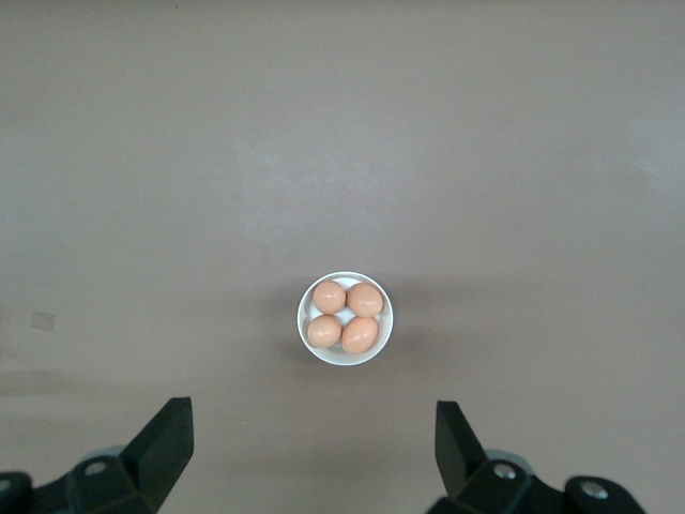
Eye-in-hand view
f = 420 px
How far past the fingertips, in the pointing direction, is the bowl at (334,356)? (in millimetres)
356 millimetres

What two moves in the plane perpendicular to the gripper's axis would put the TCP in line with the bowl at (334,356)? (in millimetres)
Right by 1 millimetre, down by 106 millimetres

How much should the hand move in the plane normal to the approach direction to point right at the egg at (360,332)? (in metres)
Right by 0.033 metres, down by 0.073 metres

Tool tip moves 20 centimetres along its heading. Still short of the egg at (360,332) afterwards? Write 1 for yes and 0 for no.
1

